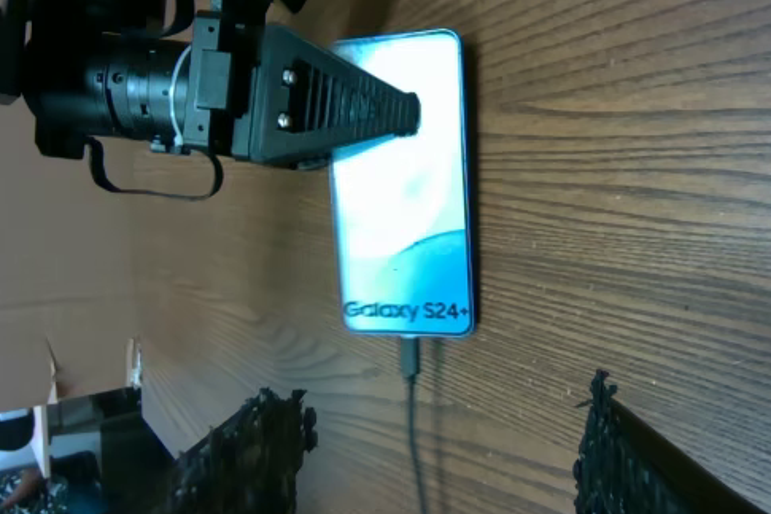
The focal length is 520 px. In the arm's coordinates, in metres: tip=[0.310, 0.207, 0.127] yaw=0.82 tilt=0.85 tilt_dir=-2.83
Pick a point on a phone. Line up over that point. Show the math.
Phone: pixel (399, 177)
Where the gripper would land: (707, 313)
Error right in the image ≈ -0.146 m
Error up in the image ≈ 0.054 m
Image right, in the arm's axes = (cos(yaw), sin(yaw)) = (cos(0.82), sin(0.82)) = (0.682, 0.731)
Image up, in the arm's axes = (-sin(yaw), cos(yaw)) = (-0.731, 0.682)
Move = error right × image right + error up × image up = -0.146 × (0.682, 0.731) + 0.054 × (-0.731, 0.682) = (-0.139, -0.070) m
Goal = tip + move = (0.310, 0.207) + (-0.139, -0.070) = (0.171, 0.137) m
Distance to move = √((-0.139)² + (-0.070)²) = 0.156 m
Lined up already (within 0.02 m)? 0.156 ≥ 0.02, so no
